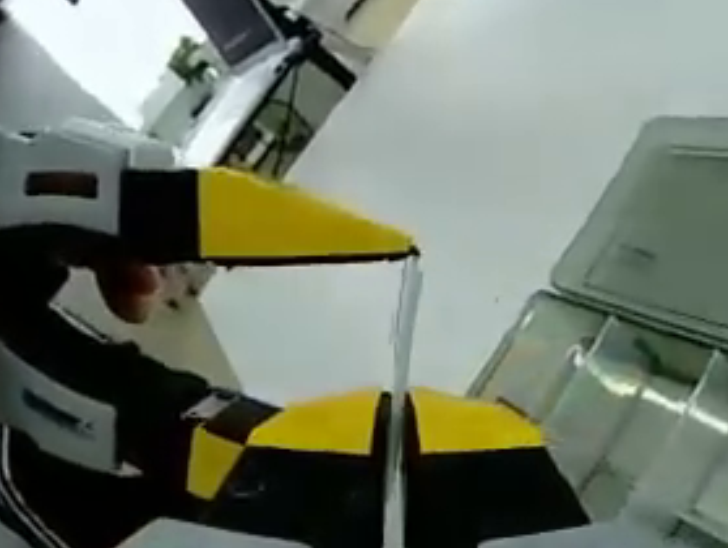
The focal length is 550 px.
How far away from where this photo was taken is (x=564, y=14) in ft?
1.54

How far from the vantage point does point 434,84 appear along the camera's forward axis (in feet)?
2.02

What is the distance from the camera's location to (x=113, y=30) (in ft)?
11.77

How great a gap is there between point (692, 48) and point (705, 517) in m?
0.30

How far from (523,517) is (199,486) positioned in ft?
0.29

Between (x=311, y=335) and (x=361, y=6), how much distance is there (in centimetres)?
453.5

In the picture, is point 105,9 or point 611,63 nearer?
point 611,63

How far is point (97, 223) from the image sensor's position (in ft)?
0.41

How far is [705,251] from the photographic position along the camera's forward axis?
223mm

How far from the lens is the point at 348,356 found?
44.5 cm

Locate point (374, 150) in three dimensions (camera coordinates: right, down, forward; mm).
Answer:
(13, -146, 641)

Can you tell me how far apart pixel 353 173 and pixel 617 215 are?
1.365 feet

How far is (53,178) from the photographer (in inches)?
4.97

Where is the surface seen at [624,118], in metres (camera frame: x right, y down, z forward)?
(0.182, -0.100, 0.340)

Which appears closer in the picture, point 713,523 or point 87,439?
point 87,439

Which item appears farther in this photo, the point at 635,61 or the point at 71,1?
the point at 71,1

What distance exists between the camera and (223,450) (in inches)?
4.95

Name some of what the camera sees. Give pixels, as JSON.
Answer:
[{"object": "divider", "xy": [400, 371]}, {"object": "fixture", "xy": [684, 411]}]
